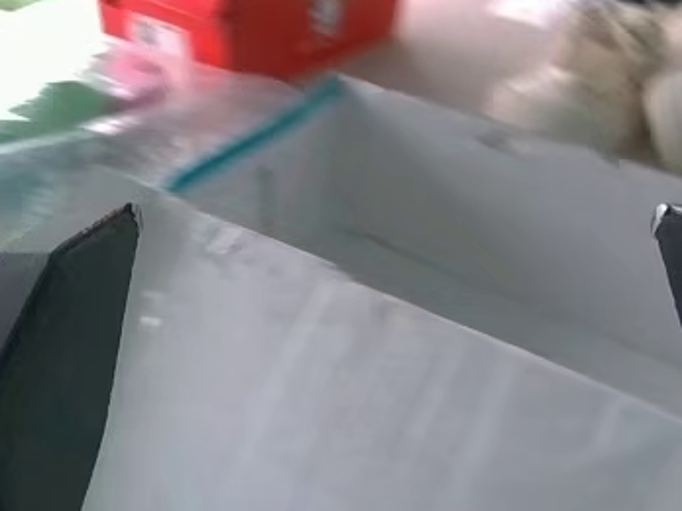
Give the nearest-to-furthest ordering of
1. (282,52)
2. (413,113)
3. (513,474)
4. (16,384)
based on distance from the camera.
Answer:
(16,384) → (513,474) → (413,113) → (282,52)

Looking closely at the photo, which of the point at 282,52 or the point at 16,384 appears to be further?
the point at 282,52

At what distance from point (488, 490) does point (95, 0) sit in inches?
20.58

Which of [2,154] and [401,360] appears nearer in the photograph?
[401,360]

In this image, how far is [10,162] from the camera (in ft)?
1.207

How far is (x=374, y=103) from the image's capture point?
387 millimetres

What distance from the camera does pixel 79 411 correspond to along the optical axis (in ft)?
0.264

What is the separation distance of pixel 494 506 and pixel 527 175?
0.187 metres

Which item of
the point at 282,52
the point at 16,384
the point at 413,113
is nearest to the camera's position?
the point at 16,384

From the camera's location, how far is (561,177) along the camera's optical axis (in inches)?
13.59

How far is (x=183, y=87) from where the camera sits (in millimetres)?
471

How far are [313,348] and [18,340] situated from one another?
0.154m

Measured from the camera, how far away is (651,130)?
517 mm

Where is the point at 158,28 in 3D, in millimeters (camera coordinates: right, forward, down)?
(-134, 556, -166)

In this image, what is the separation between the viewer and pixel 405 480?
0.210 metres

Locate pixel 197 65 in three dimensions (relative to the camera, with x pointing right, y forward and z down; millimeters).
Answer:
(-98, 522, -130)

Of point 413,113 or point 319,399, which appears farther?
point 413,113

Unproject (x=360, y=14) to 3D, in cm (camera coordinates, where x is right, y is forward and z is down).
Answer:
(1.6, 63.7, -20.1)

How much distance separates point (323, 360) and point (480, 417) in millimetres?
45

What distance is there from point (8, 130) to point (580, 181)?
0.287 meters

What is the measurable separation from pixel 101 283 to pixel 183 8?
47.8 cm

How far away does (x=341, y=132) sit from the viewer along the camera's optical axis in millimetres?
408

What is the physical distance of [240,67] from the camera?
0.533 m
